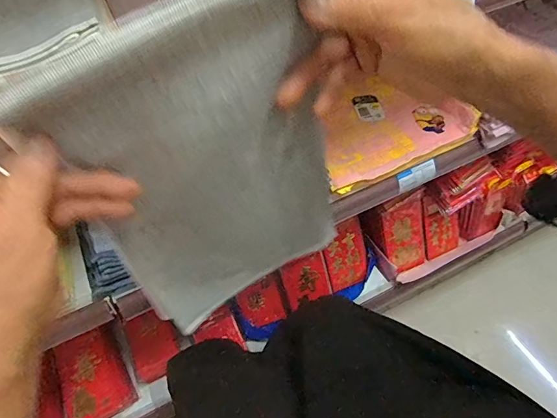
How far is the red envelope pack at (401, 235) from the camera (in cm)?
87.8
